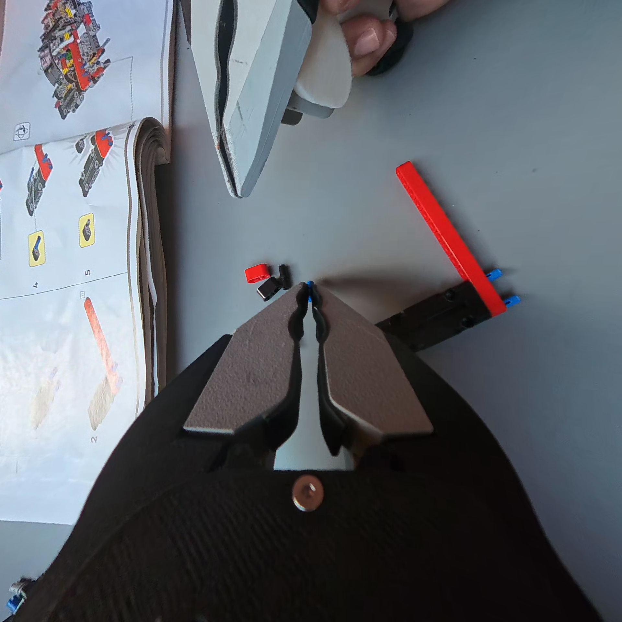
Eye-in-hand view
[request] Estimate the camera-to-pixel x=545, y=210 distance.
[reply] 144 millimeters
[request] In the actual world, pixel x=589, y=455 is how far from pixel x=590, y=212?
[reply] 124 millimeters
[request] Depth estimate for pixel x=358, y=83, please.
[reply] 179 millimeters
